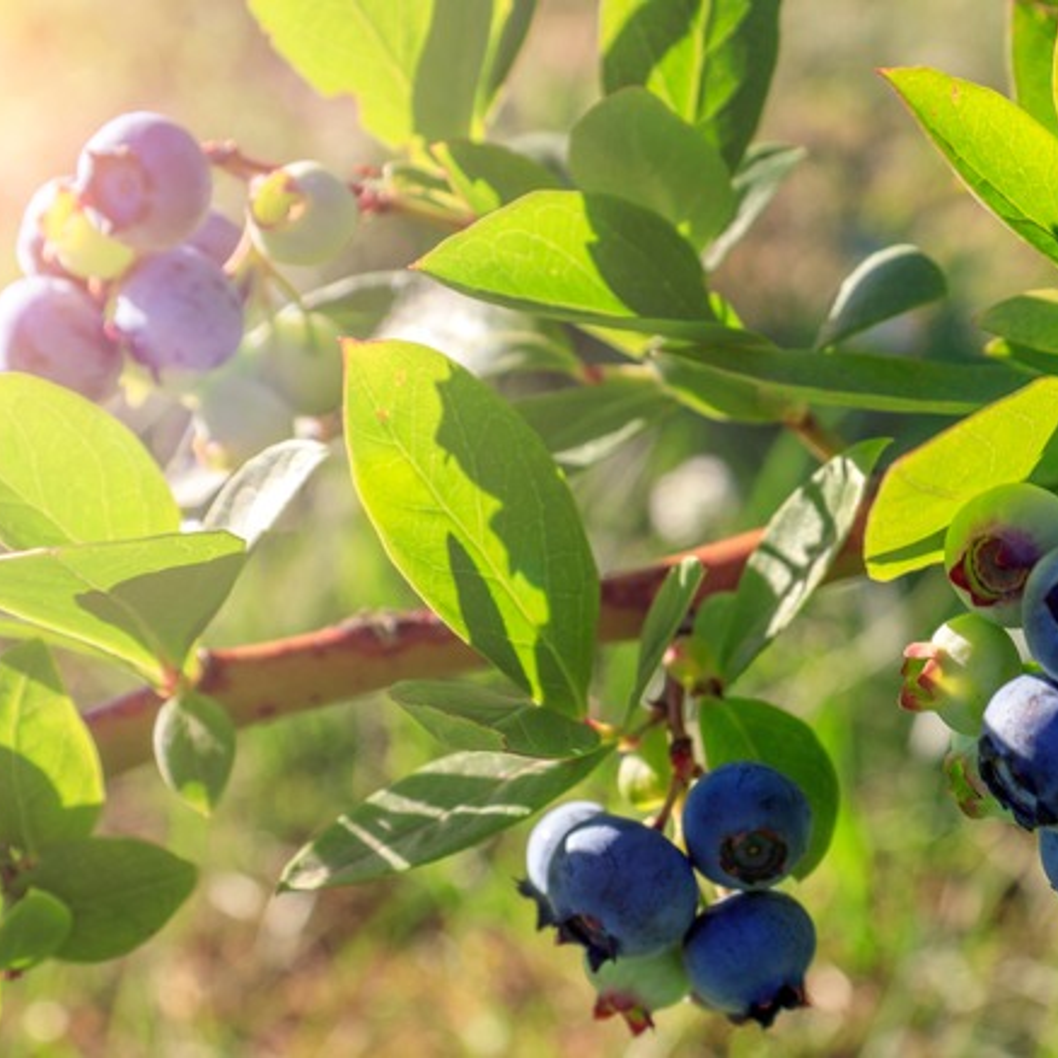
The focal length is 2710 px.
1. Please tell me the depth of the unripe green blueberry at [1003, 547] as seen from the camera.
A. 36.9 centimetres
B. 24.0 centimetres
B
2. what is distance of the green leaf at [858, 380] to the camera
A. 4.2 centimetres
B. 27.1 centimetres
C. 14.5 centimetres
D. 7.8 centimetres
B
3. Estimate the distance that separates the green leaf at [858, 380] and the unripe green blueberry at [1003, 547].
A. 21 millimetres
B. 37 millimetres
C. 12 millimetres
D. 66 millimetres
B
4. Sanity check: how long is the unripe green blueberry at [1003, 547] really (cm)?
1.2 centimetres.
